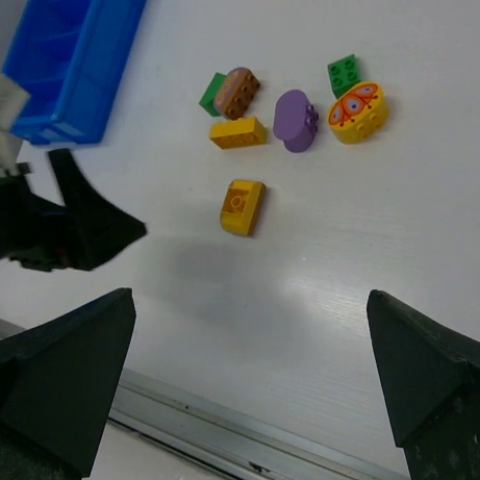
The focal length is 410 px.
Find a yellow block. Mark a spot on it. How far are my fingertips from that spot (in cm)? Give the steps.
Where the fingertips would meet: at (249, 299), depth ≈ 14.9 cm
Yellow block: at (241, 132), depth ≈ 47.9 cm
Ahead = object depth - fingertip depth = 47.9 - 14.9 = 33.0 cm
Right of the fingertips ≈ -2.3 cm
Down from the fingertips ≈ -15.3 cm
Distance = √(ahead² + right² + down²) = √(33.0² + (-2.3)² + (-15.3)²) = 36.4 cm
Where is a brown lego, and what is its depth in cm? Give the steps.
Position in the image: (236, 93)
Opposite edges: (224, 116), (248, 70)
Apparent span = √((248 - 224)² + (116 - 70)²) = 52 px
True span ≈ 6.4 cm
Distance = focal length × true span / apparent span = 410 × 6.4 / 52 = 50.5 cm
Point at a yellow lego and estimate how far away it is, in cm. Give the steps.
Position in the image: (358, 111)
Opposite edges: (334, 133), (383, 92)
Apparent span = √((383 - 334)² + (133 - 92)²) = 64 px
True span ≈ 6.2 cm
Distance = focal length × true span / apparent span = 410 × 6.2 / 64 = 39.7 cm
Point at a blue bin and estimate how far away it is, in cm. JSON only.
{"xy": [67, 94], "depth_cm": 58.2}
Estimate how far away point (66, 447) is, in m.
0.100
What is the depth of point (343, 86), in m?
0.447
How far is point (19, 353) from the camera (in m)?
0.086
